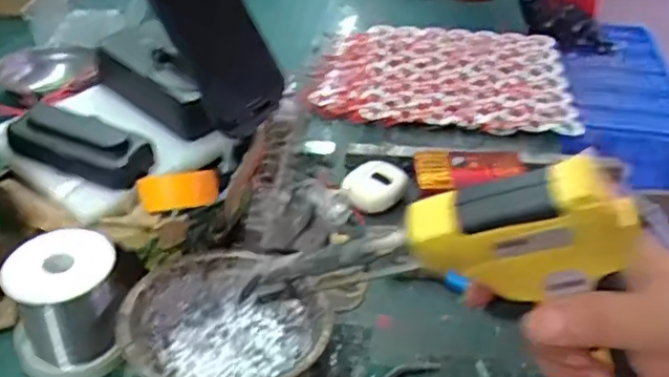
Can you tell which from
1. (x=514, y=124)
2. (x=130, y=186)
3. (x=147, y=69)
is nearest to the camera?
(x=130, y=186)

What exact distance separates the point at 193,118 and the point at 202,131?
0.013m

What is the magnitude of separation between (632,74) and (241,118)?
160.5cm

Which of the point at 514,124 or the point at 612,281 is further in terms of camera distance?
the point at 514,124

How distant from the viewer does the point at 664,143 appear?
1507 millimetres

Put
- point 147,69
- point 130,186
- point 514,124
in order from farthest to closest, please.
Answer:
point 514,124 → point 147,69 → point 130,186

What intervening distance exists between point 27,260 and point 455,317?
0.285 m

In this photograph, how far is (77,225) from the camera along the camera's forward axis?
44.8cm

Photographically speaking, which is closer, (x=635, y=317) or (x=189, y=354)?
(x=635, y=317)

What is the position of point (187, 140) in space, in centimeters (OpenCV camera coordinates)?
(-11.6, -3.8, 52.0)

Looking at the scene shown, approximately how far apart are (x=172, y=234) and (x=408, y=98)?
35.0 cm

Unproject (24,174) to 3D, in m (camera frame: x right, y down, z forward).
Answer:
(-0.229, -0.010, 0.479)

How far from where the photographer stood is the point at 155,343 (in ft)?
1.379

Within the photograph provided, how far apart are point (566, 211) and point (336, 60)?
1.866 ft

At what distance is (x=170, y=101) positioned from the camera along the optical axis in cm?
51.3

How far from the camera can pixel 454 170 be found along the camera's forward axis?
58.4 centimetres

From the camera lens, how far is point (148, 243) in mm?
439

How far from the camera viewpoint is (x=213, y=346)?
432 mm

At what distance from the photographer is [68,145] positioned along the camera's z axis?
1.532 ft

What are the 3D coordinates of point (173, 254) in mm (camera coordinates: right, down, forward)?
(-108, 44, 445)

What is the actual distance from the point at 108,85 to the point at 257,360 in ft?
0.898

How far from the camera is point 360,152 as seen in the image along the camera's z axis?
0.624 metres

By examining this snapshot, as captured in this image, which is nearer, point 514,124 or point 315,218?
point 315,218
